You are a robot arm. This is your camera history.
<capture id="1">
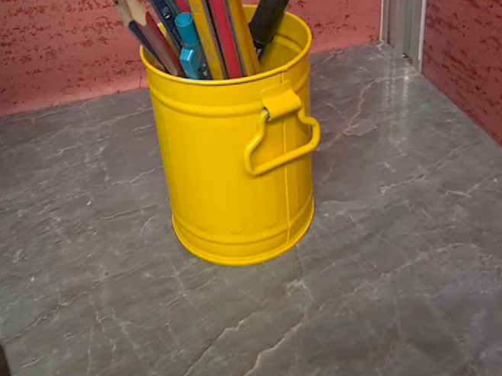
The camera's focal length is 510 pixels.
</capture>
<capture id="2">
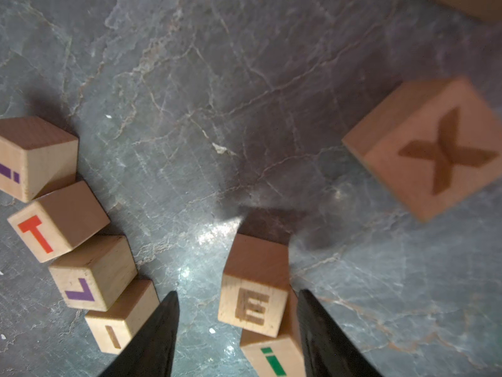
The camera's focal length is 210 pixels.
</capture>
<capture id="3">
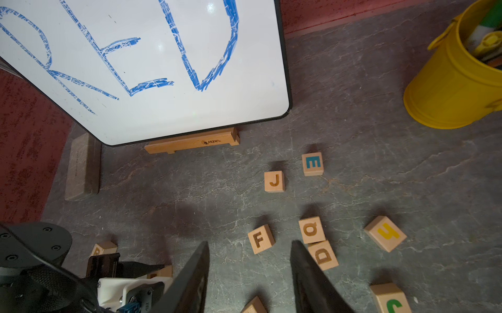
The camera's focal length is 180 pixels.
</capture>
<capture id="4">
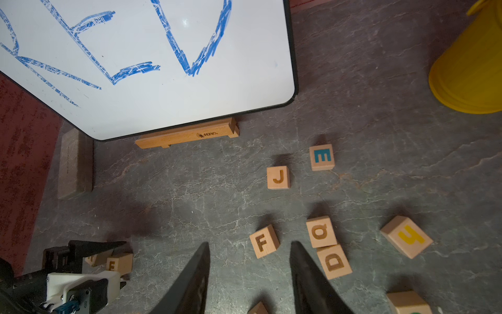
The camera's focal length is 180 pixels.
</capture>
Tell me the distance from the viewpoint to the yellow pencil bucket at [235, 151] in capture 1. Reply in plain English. Its depth is about 259 millimetres.
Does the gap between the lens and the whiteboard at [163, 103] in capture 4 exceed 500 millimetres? no
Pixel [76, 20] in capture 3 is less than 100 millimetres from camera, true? no
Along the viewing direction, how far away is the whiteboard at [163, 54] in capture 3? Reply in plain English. 235 millimetres.
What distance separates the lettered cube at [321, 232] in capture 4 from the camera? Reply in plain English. Estimated at 220 millimetres.
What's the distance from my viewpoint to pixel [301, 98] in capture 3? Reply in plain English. Maybe 337 millimetres.
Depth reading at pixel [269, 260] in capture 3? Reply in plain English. Roughly 280 millimetres from the viewpoint.
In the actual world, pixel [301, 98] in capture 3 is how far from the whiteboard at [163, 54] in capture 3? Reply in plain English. Around 240 millimetres, point to point.
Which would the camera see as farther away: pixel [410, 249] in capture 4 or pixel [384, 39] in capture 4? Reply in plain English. Pixel [384, 39] in capture 4, it's more distant.
